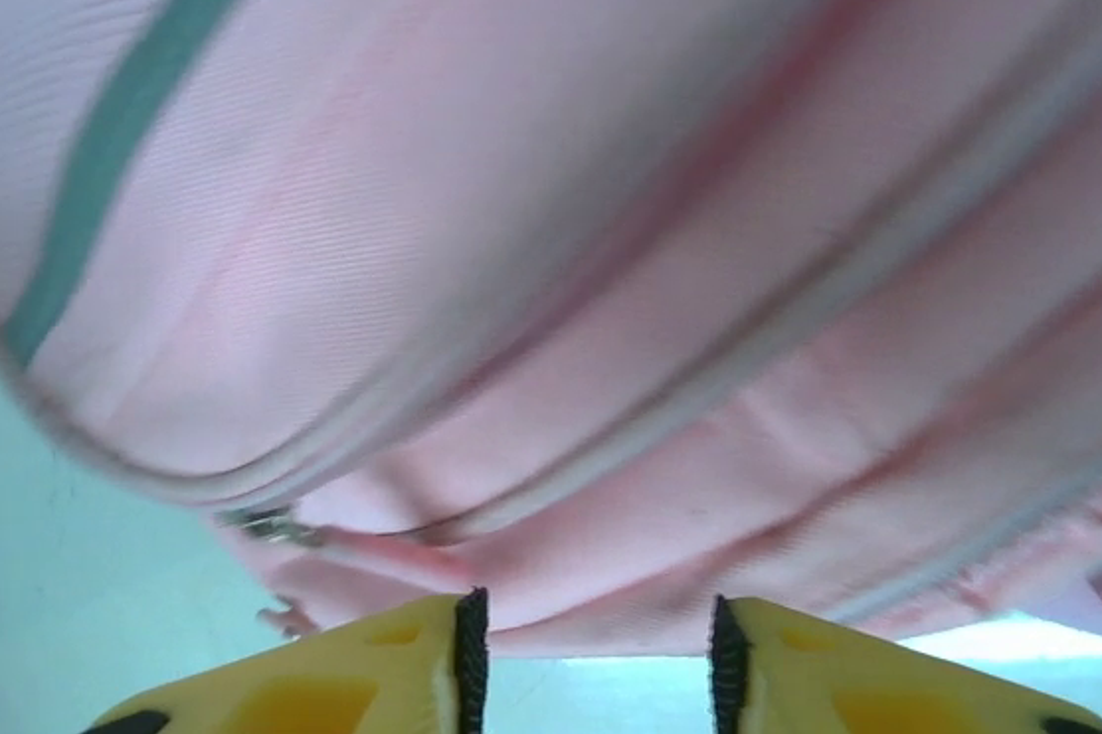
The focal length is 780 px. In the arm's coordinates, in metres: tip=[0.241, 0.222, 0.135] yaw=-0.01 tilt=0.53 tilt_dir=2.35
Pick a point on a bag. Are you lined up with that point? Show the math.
Bag: pixel (481, 339)
Spot straight below the gripper: (702, 522)
Error right in the image ≈ -0.029 m
Error up in the image ≈ 0.033 m
Image right, in the arm's axes = (cos(yaw), sin(yaw)) = (cos(-0.01), sin(-0.01)) = (1.000, -0.010)
Image up, in the arm's axes = (-sin(yaw), cos(yaw)) = (0.010, 1.000)
Move = error right × image right + error up × image up = -0.029 × (1.000, -0.010) + 0.033 × (0.010, 1.000) = (-0.029, 0.033) m
Target = tip + move = (0.241, 0.222) + (-0.029, 0.033) = (0.212, 0.255) m
Length of the move = √((-0.029)² + 0.033²) = 0.044 m
Lined up (within 0.02 m)? 0.044 ≥ 0.02, so no
